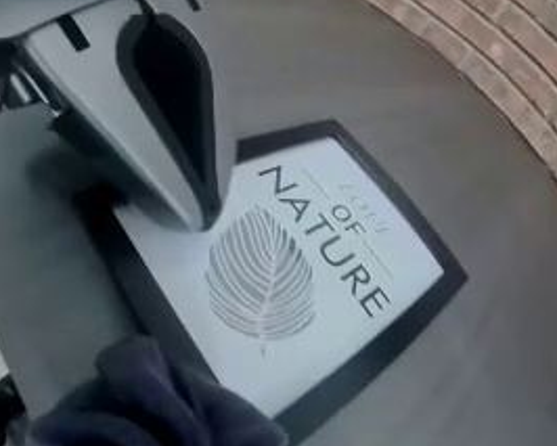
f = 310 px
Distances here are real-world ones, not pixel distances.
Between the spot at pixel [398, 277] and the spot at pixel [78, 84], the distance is 19.3 centimeters.
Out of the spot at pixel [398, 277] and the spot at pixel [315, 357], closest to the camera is the spot at pixel [315, 357].
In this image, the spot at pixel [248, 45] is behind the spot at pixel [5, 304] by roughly 22.3 centimeters.
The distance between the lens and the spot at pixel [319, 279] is 17.3 centimeters.
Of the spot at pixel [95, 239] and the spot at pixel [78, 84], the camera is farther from the spot at pixel [95, 239].
